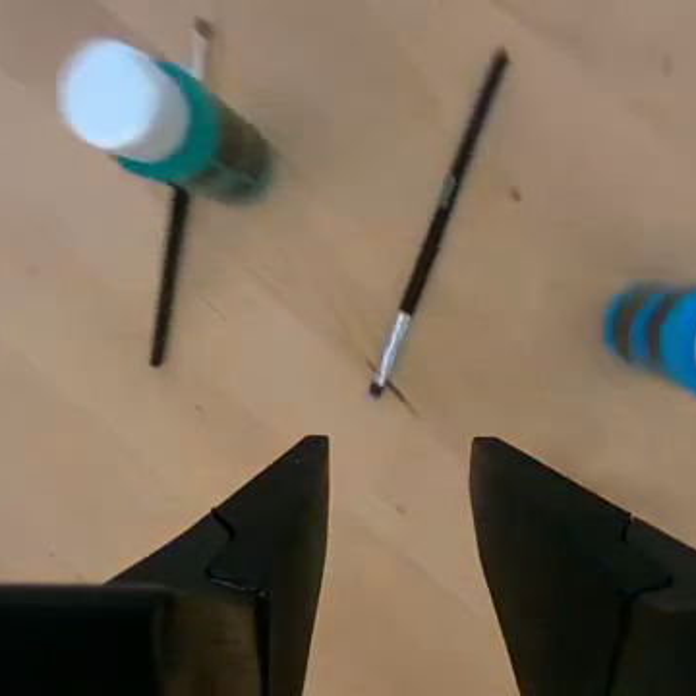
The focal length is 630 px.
If you widened the canvas to add room next to the thin dark brush seen at (x=437, y=219) on the side away from the teal white-capped bottle seen at (x=165, y=128), which edge would you extend, left or right?
Answer:
Right
Putting the teal white-capped bottle seen at (x=165, y=128) and the thin dark brush seen at (x=437, y=219) in a lunchbox without changing their sideways order in the image, on which side does the thin dark brush seen at (x=437, y=219) end up: right or left?
Answer:
Right
